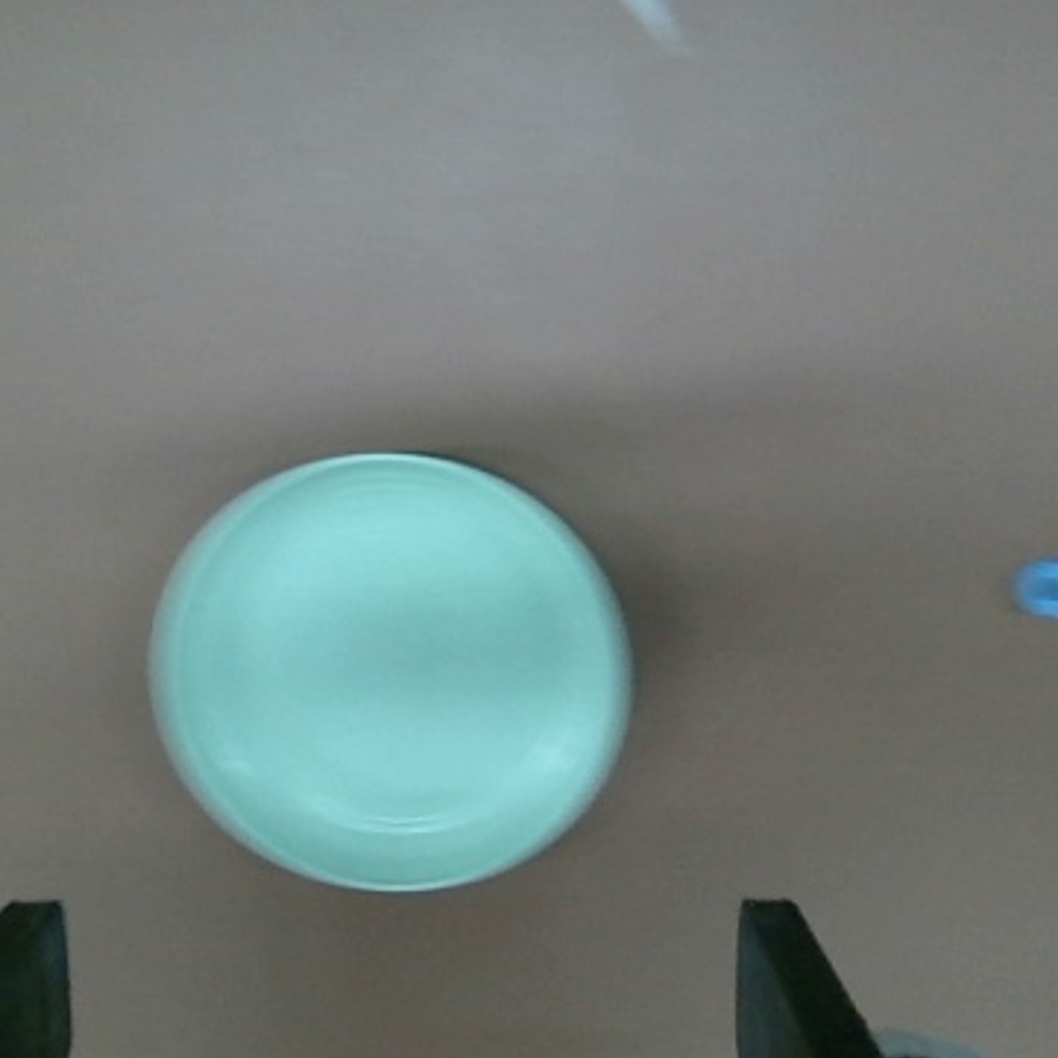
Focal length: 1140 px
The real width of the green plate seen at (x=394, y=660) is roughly 20.4 cm.
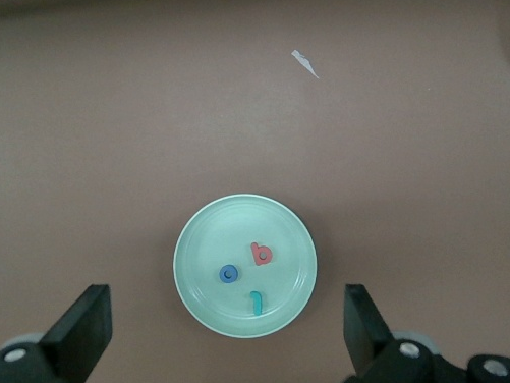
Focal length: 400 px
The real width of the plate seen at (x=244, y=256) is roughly 19.5 cm.
